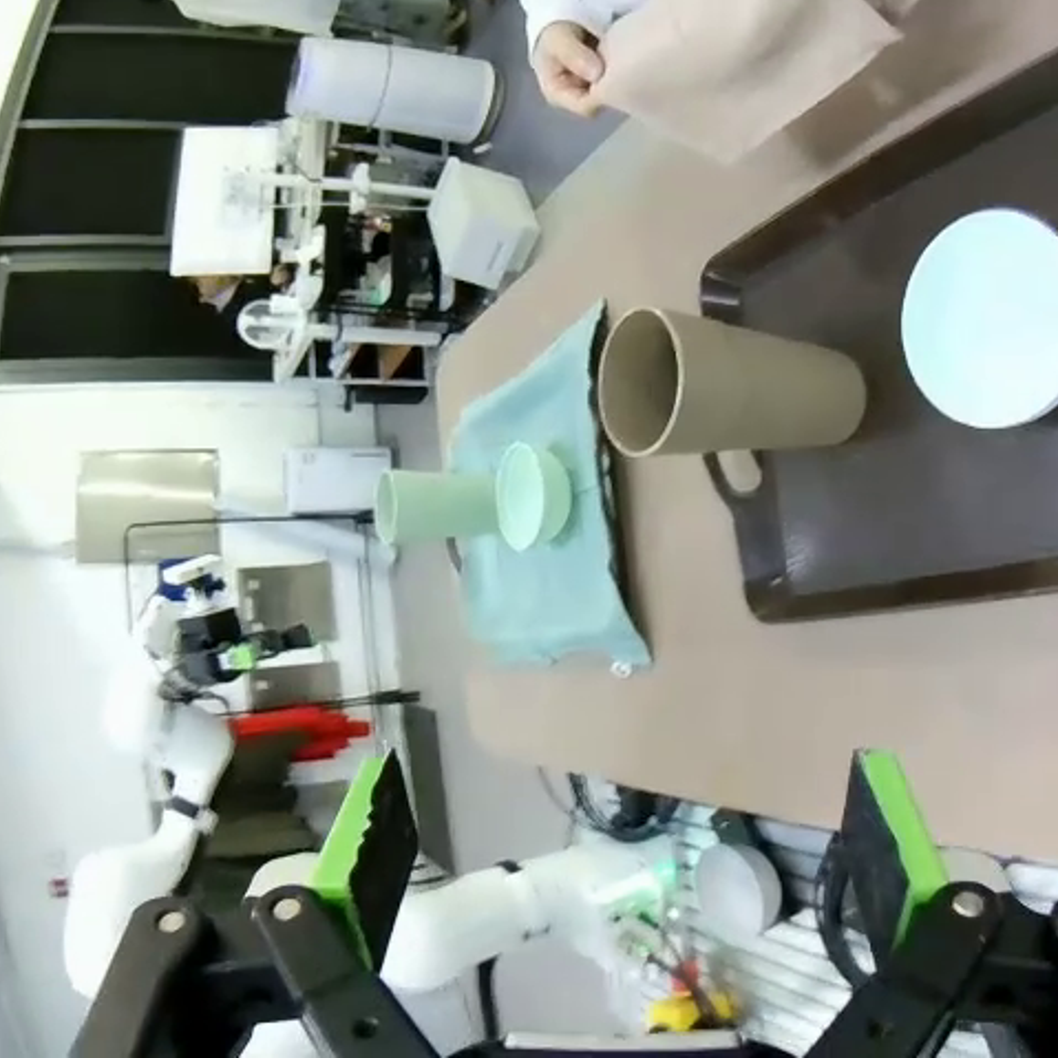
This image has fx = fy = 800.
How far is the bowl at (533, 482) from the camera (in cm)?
81.6
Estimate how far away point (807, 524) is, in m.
0.565
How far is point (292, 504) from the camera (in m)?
3.985
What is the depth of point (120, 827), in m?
3.401
